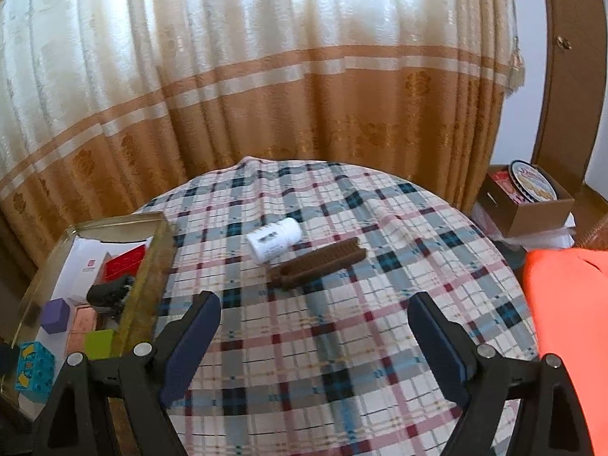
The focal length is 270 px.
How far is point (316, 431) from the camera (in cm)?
14.5
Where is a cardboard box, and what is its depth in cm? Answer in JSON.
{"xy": [527, 200], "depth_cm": 70.1}
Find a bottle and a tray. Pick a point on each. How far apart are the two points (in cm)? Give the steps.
Bottle: pixel (274, 241), depth ≈ 26.8 cm
Tray: pixel (145, 282), depth ≈ 22.0 cm
Offset across the image ≈ 13.2 cm
Depth offset = 26.8 - 22.0 = 4.8 cm
Total distance = √(offset across the image² + depth offset²) = √(13.2² + 4.8²) = 14.0 cm
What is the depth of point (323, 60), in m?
0.505
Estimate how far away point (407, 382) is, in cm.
16.4
